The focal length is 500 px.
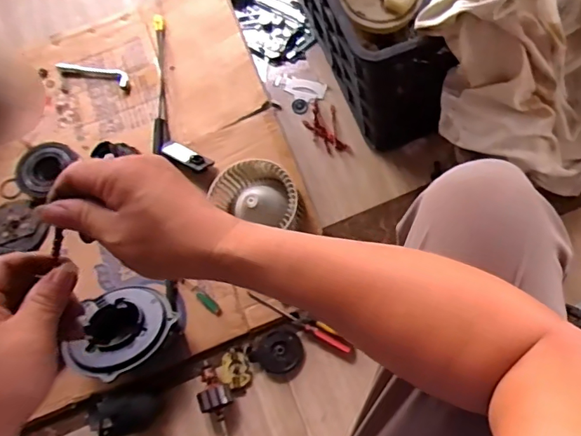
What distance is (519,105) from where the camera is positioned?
2.086 ft

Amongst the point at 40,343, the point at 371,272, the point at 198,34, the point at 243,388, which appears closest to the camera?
the point at 371,272

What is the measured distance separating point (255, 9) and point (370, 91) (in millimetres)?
441

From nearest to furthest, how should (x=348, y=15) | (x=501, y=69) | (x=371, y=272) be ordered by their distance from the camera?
(x=371, y=272) < (x=501, y=69) < (x=348, y=15)

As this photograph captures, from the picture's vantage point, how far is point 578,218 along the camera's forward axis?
0.784 m

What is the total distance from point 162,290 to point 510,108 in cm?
60.1

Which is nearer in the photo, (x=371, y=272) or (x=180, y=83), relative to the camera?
(x=371, y=272)

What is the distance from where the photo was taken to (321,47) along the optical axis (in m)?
1.016

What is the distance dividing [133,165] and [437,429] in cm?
29.4

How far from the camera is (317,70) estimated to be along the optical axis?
101.3cm

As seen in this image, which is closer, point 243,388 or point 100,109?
point 243,388

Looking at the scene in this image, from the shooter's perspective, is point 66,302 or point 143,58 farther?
point 143,58

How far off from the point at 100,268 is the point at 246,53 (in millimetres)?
474

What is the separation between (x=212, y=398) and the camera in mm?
766

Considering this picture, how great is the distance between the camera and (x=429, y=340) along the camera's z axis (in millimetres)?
295

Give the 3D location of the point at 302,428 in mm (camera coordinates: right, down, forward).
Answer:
(21, 328, 771)

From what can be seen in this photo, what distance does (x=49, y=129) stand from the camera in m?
1.044

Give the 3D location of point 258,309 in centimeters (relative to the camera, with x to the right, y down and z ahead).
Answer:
(-4.8, 15.1, 83.9)

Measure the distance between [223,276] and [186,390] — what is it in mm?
522

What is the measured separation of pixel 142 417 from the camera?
2.543 ft

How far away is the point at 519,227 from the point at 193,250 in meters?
0.230

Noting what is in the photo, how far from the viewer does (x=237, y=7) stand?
3.554 feet

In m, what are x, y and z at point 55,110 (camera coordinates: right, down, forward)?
(-0.421, -0.197, 1.045)
